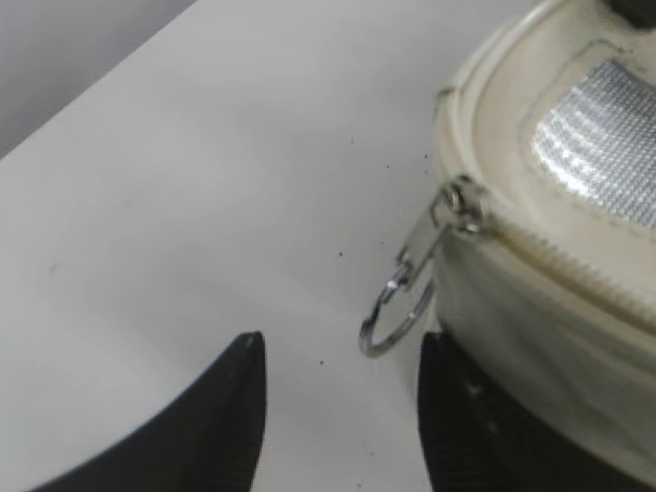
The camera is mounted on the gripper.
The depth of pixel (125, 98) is 13.1 inches.
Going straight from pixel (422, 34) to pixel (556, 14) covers 9.6 inches.
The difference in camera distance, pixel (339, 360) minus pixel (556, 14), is 4.4 inches.
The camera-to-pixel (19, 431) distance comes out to 8.7 inches.
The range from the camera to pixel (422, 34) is 13.2 inches.
